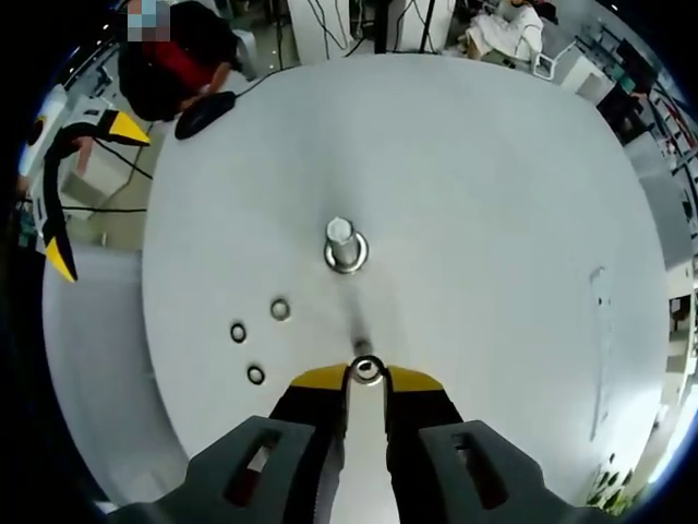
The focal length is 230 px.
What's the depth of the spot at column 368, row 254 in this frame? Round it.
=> Depth: 20 cm.
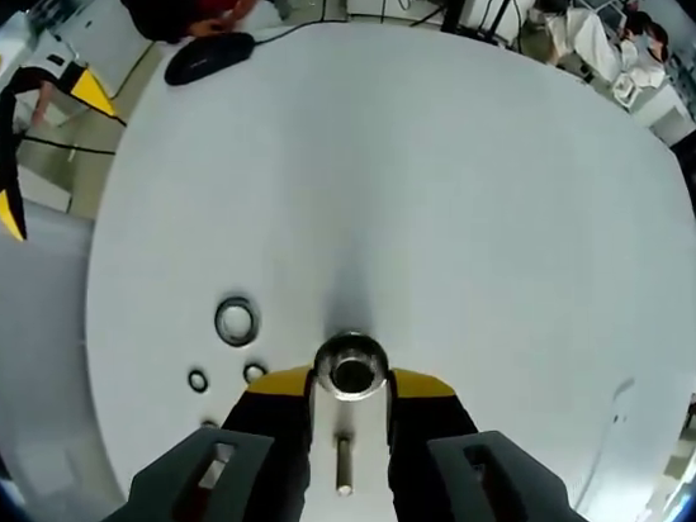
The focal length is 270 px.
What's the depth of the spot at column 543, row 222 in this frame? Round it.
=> Depth: 18 cm.
